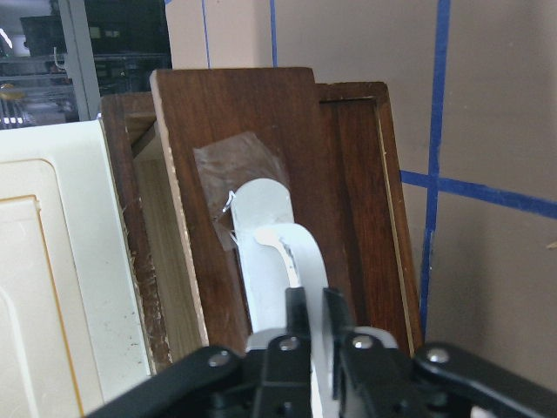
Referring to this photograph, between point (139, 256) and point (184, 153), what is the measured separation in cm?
9.0

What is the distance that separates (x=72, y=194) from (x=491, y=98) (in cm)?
24.4

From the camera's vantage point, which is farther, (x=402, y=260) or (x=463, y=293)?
(x=402, y=260)

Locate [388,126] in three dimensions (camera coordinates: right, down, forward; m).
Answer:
(0.078, -0.061, 0.310)

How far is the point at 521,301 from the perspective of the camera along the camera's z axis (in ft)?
0.812

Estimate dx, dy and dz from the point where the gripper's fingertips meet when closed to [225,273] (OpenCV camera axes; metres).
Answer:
(-0.037, -0.010, 0.017)

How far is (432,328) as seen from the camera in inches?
12.48

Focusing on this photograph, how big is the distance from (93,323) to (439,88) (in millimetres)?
257

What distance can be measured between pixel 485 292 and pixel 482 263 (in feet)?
0.065

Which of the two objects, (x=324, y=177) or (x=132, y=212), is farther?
(x=132, y=212)

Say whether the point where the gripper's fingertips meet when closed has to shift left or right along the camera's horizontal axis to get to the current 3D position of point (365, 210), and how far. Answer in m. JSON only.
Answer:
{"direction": "right", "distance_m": 0.048}

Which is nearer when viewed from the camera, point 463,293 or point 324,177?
point 324,177

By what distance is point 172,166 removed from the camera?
168 mm

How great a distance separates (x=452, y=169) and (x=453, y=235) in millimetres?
46

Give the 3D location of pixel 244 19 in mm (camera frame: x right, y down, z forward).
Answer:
(-50, -230, 500)

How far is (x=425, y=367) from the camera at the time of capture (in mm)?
102

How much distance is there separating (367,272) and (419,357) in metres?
0.200

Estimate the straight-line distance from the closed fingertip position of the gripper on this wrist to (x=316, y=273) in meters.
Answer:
0.014

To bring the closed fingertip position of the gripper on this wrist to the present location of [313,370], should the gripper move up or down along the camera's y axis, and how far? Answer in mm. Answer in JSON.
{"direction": "down", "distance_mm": 20}

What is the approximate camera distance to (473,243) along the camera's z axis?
0.269 meters

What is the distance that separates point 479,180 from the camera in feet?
0.840

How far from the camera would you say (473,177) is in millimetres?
259

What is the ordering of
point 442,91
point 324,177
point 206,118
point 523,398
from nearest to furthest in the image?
point 523,398 → point 206,118 → point 324,177 → point 442,91

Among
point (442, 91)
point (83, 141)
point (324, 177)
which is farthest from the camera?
point (442, 91)

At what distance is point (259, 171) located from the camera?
179 mm

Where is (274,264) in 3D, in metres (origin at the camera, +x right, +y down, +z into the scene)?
(-0.005, 0.025, 0.175)

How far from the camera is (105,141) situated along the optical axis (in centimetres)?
22.9
